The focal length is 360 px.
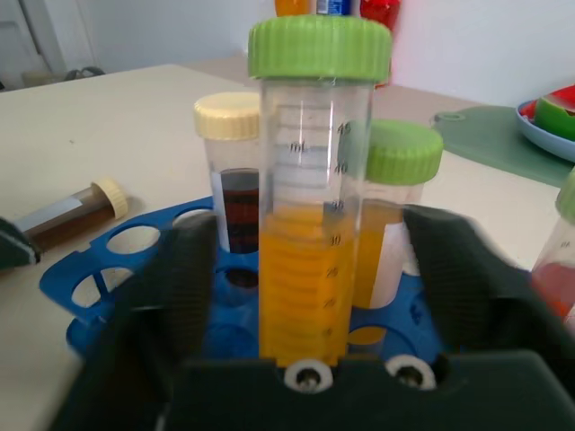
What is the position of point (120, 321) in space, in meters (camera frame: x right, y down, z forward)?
(-0.030, 0.020, 0.064)

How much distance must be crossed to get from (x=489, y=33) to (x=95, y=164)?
53.2cm

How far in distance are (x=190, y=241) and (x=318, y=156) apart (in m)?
0.037

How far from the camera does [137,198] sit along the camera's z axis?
1.005ft

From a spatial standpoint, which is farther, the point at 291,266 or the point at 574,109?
the point at 574,109

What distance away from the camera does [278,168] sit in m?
0.089

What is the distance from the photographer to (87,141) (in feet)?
1.345

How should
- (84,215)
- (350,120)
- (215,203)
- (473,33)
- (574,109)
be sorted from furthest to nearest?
(473,33)
(574,109)
(84,215)
(215,203)
(350,120)

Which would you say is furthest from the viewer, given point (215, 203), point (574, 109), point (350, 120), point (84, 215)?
point (574, 109)

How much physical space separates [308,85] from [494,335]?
0.066 meters

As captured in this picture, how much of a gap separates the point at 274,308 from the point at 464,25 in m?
0.561

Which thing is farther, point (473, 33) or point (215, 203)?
point (473, 33)

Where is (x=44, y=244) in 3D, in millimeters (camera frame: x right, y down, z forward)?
(-160, 20, 236)

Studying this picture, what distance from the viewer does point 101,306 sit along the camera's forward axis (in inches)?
6.26

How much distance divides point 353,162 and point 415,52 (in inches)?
22.50

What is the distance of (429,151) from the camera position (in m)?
0.114

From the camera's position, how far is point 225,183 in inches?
5.73

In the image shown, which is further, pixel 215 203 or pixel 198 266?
pixel 215 203

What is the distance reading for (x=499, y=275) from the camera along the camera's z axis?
0.074 meters

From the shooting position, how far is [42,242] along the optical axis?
235mm

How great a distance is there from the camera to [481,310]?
75 millimetres

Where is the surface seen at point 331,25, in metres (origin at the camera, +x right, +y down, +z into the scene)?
(0.010, -0.037, 0.069)

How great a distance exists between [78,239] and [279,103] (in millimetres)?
229
